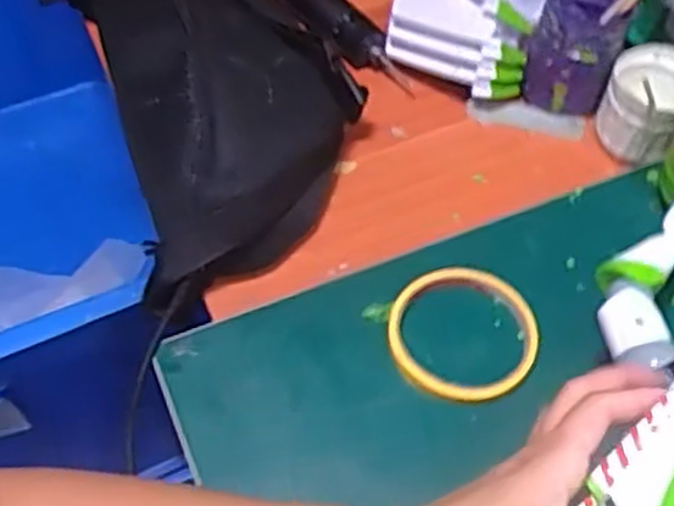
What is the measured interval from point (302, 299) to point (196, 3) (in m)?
0.217

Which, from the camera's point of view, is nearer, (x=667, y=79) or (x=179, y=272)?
(x=179, y=272)

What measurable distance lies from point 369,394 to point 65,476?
17.4 centimetres

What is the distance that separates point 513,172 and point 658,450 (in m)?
0.300

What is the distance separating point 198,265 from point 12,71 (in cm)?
66.7

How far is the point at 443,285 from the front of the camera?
0.535 metres

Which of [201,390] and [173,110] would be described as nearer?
[201,390]

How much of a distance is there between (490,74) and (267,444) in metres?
0.301

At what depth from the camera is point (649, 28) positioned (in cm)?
63.6

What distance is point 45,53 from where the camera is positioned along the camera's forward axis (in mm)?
1046

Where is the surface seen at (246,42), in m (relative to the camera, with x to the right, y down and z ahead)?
(-0.062, -0.145, 0.589)

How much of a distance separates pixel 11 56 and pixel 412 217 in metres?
0.673

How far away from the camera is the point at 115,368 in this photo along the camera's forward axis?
2.076ft

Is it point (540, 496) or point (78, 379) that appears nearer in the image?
point (540, 496)

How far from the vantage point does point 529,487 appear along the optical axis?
0.336 metres

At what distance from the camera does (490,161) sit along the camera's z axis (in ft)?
2.026

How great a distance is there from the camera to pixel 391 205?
59.9 centimetres

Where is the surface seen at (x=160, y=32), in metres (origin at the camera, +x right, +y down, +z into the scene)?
(-0.120, -0.150, 0.584)

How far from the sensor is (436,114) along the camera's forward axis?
64.9cm

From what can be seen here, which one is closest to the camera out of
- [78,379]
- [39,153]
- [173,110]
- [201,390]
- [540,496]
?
[540,496]

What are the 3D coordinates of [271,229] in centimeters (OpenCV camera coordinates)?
(-4.2, -1.5, 55.7)

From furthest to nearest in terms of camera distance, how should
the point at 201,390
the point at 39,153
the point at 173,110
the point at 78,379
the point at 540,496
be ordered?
the point at 39,153 > the point at 78,379 > the point at 173,110 > the point at 201,390 > the point at 540,496

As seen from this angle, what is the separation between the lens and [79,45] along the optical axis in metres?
1.039
